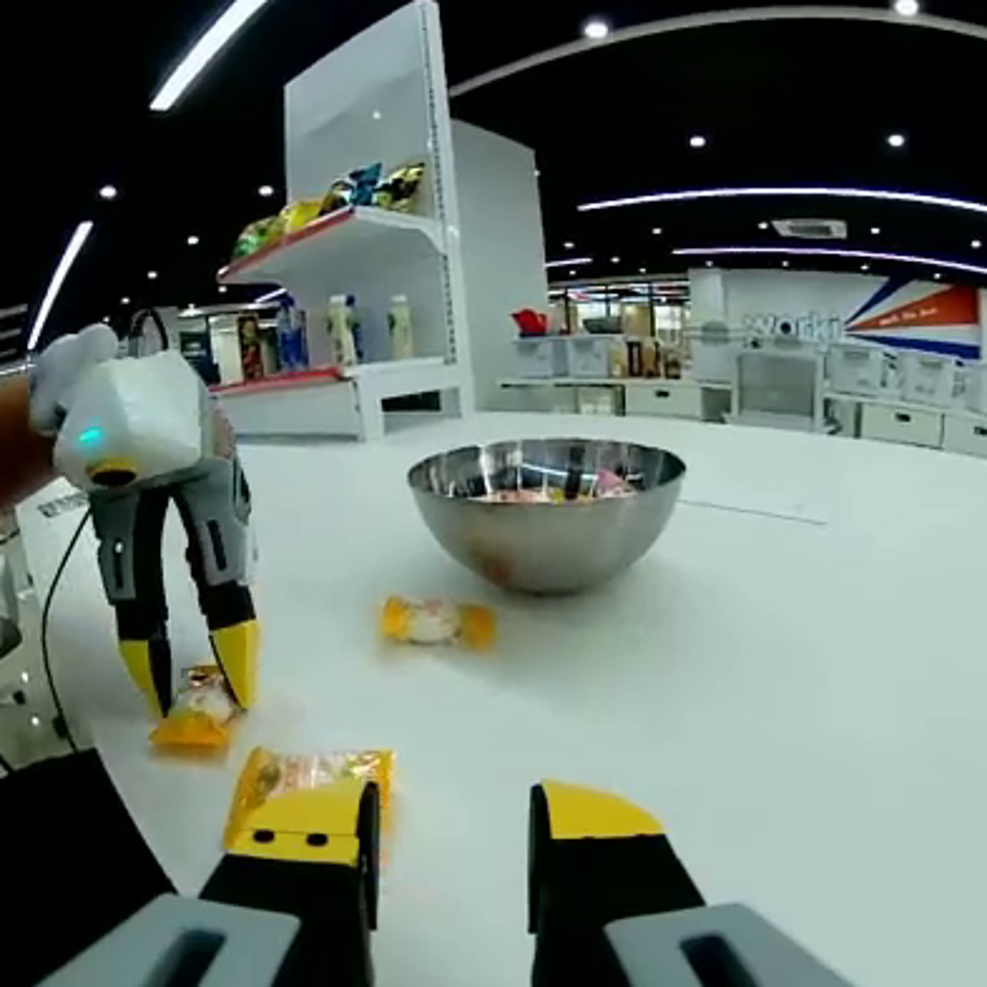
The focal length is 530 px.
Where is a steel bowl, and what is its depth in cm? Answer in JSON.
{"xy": [561, 546], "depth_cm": 30.4}
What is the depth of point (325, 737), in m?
0.25
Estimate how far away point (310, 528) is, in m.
0.58
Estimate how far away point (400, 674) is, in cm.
29.7
